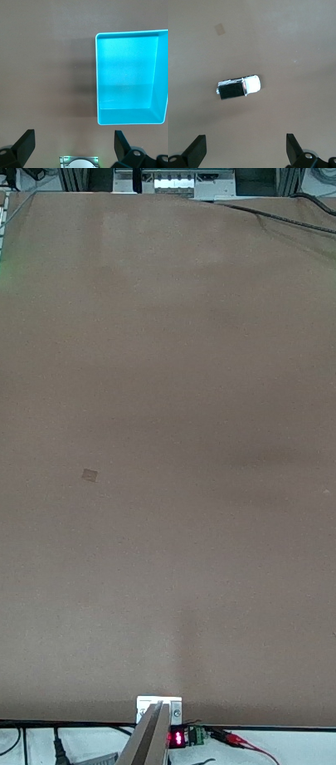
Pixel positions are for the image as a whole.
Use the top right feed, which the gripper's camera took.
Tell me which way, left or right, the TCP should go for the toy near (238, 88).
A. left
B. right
A
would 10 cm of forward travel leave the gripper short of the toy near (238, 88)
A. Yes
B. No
A
